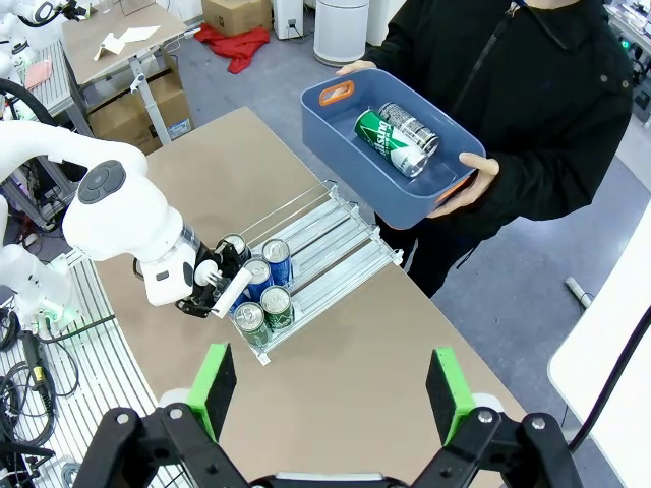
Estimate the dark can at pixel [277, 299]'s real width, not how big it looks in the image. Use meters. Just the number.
0.048

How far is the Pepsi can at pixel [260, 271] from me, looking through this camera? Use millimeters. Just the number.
640

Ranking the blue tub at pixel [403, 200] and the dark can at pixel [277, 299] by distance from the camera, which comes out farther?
dark can

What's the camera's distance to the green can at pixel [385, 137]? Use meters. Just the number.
0.576

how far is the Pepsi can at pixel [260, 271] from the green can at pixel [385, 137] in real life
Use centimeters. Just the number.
31.4

